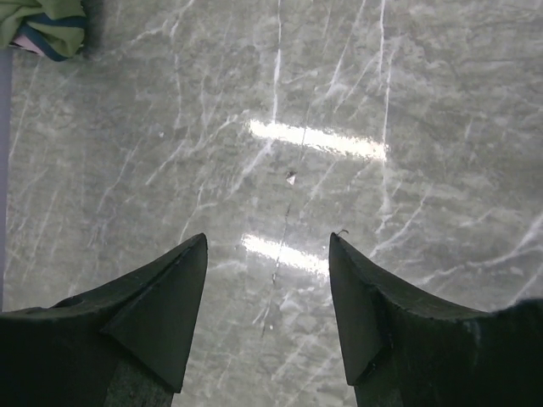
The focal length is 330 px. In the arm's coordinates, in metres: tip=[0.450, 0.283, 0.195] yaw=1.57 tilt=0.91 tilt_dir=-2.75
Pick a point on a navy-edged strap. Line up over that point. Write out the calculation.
Navy-edged strap: at (32, 34)
Where the gripper would land: (359, 212)
Gap right in the image ~ -0.382 m
Gap up in the image ~ 0.210 m
Image right, in the arm's axes = (cos(yaw), sin(yaw)) = (cos(1.57), sin(1.57)) = (0.001, 1.000)
Image up, in the arm's axes = (-sin(yaw), cos(yaw)) = (-1.000, 0.001)
Move = gap right * image right + gap up * image up = -0.382 * (0.001, 1.000) + 0.210 * (-1.000, 0.001) = (-0.210, -0.382) m
Target = tip + move = (0.450, 0.283) + (-0.210, -0.382) = (0.240, -0.099) m
Distance to move = sqrt((-0.210)**2 + (-0.382)**2) = 0.436 m
Lined up before the move (within 0.02 m)? 0.436 >= 0.02, so no
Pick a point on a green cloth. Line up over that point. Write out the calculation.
Green cloth: at (64, 40)
Where the gripper would land: (359, 212)
Gap right in the image ~ -0.347 m
Gap up in the image ~ 0.203 m
Image right, in the arm's axes = (cos(yaw), sin(yaw)) = (cos(1.57), sin(1.57)) = (0.001, 1.000)
Image up, in the arm's axes = (-sin(yaw), cos(yaw)) = (-1.000, 0.001)
Move = gap right * image right + gap up * image up = -0.347 * (0.001, 1.000) + 0.203 * (-1.000, 0.001) = (-0.203, -0.347) m
Target = tip + move = (0.450, 0.283) + (-0.203, -0.347) = (0.247, -0.064) m
Distance to move = sqrt((-0.203)**2 + (-0.347)**2) = 0.402 m
Lined up before the move (within 0.02 m)? 0.402 >= 0.02, so no
